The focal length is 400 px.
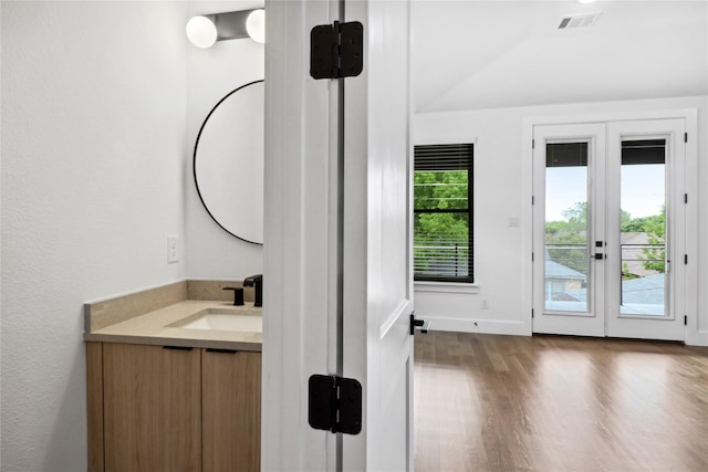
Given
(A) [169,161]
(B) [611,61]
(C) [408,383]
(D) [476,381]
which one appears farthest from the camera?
(B) [611,61]

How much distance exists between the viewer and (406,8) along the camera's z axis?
110 centimetres

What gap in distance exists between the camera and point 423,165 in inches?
182

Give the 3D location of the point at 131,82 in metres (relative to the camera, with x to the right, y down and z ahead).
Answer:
(-0.90, -0.62, 1.61)

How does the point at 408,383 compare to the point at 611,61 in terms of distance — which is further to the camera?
the point at 611,61

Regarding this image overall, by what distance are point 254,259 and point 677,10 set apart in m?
3.67

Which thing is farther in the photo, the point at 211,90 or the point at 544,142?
the point at 544,142

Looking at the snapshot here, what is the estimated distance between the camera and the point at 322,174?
2.11ft

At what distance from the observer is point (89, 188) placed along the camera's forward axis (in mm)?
1412

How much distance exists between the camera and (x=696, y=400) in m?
2.69

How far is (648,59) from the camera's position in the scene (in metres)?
3.60

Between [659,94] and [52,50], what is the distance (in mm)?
4909

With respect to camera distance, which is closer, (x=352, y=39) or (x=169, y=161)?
(x=352, y=39)

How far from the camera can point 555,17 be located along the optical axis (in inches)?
119

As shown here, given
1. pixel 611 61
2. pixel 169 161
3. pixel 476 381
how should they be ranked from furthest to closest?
pixel 611 61, pixel 476 381, pixel 169 161

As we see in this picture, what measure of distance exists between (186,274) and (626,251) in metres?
4.22

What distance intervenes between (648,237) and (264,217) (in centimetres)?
466

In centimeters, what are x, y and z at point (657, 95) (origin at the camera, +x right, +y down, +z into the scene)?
(304, -141, 398)

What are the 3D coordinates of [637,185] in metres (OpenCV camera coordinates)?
(2.93, -0.52, 4.10)

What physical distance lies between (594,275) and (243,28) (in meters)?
4.06

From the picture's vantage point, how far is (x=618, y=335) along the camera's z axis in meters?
4.12

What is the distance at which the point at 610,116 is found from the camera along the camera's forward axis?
4.09 metres

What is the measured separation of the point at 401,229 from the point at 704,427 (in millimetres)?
2586
